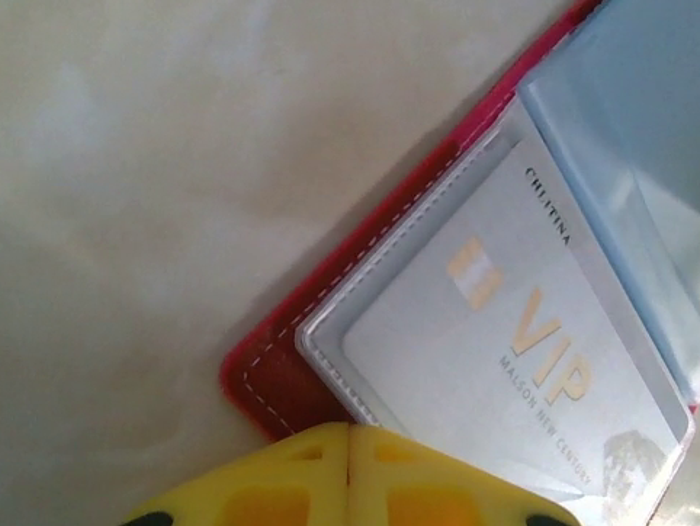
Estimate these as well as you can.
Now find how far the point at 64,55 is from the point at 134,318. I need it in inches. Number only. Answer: 1.4
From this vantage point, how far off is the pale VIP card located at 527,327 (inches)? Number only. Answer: 4.2
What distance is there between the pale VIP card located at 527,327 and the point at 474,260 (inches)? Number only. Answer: 0.7
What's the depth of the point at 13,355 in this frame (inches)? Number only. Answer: 2.9
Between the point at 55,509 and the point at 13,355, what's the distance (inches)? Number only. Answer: 0.9
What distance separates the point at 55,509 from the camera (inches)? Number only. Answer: 3.0
